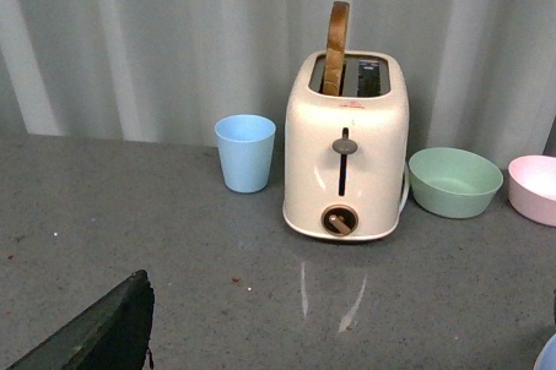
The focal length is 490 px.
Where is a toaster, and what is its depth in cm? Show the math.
Location: (346, 136)
Edge pixels: (284, 144), (406, 147)
Apparent size = sqrt((406 - 284)**2 + (147 - 144)**2) = 122 px
Physical size ~ 12.4 cm
Distance = focal length * physical size / apparent size = 490 * 12.4 / 122 = 49.8 cm
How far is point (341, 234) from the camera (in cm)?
52.8
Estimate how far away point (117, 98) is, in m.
0.728
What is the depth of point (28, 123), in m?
0.775
